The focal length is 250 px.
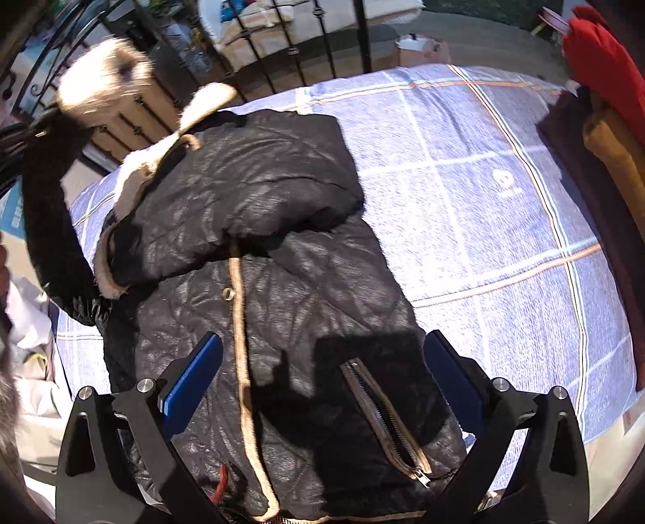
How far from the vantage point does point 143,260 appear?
10.61 inches

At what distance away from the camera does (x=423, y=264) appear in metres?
0.258

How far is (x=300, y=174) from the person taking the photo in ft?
0.755

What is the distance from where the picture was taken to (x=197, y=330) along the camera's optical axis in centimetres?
25.6

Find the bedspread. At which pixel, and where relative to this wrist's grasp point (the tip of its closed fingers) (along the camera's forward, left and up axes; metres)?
(484, 202), offset (0.128, -0.207, 0.113)

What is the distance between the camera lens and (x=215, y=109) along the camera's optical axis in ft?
0.956

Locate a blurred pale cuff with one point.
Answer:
(105,85)

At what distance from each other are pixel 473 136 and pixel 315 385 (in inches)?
15.01

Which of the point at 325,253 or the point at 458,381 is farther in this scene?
the point at 325,253

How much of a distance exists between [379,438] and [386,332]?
0.355ft

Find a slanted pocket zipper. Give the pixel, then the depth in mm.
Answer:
(387, 419), 199 mm

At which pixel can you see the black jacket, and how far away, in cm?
(282, 302), 24.9 cm

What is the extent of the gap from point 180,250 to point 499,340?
0.375 meters

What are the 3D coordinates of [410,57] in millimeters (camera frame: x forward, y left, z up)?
(653, -347, 777)

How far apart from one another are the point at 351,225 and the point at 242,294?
13.7 centimetres

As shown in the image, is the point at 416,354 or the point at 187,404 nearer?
the point at 187,404

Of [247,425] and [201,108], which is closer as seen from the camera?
[247,425]

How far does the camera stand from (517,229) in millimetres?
234

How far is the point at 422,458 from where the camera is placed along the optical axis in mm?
169

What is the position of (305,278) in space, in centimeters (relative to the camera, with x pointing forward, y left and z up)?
(24.5, 1.4, -1.6)

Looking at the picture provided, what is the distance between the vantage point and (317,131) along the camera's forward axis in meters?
0.255
